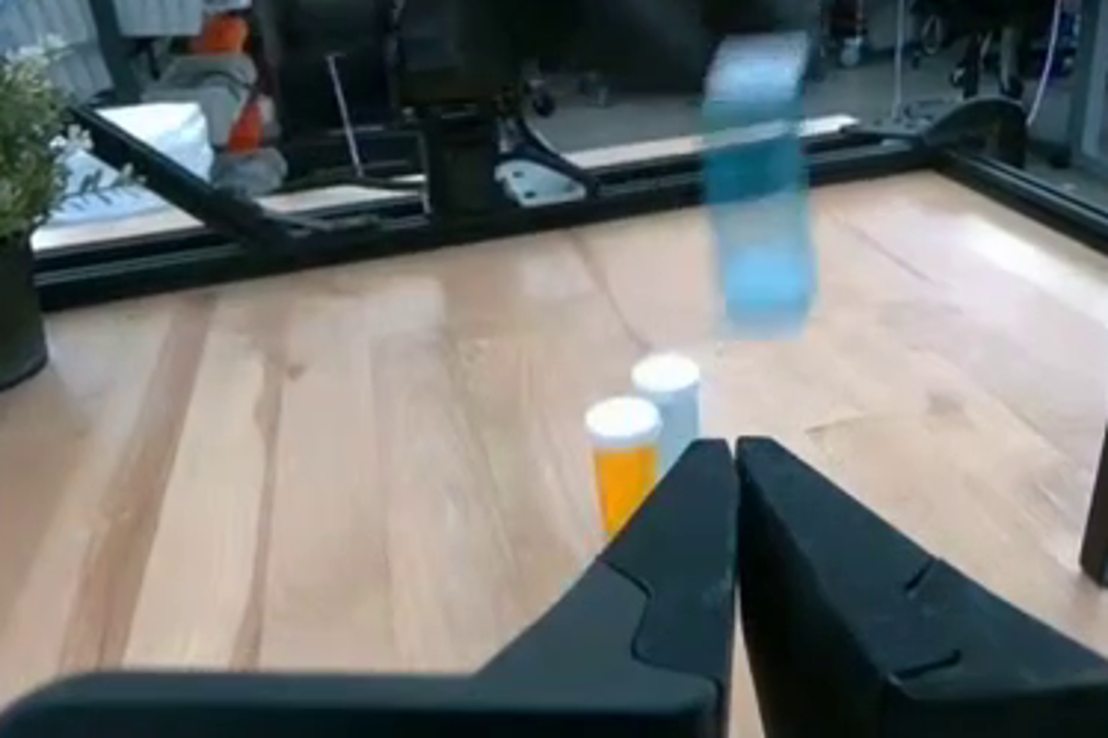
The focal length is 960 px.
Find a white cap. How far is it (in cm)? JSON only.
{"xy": [620, 422], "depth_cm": 33.8}
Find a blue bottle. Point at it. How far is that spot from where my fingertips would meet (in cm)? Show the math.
Where the fingertips would meet: pixel (728, 474), depth: about 10.9 cm
Blue bottle: pixel (753, 87), depth: about 20.9 cm
Forward = object depth - fingertip depth = 20.9 - 10.9 = 10.0 cm
Right of the fingertips: about 1.5 cm
Down from the fingertips: about -6.7 cm
Straight-line distance = sqrt(forward^2 + right^2 + down^2) = sqrt(10.0^2 + 1.5^2 + (-6.7)^2) = 12.1 cm
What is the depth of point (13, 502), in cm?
42.4
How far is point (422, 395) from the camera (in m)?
0.489
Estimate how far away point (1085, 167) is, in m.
3.228
